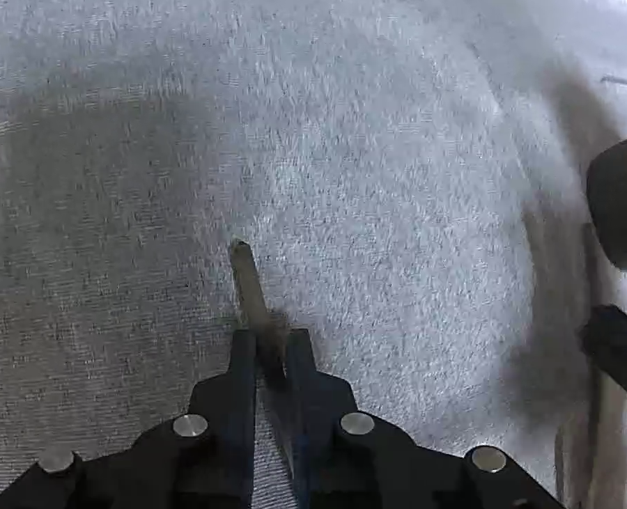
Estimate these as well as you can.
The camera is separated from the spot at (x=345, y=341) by 0.140 m.
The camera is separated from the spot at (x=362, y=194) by 0.154 m.
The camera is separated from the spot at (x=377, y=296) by 0.148 m.
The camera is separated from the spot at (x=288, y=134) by 0.150 m.
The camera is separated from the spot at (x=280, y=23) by 0.160 m.
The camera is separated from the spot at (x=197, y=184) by 0.136 m.
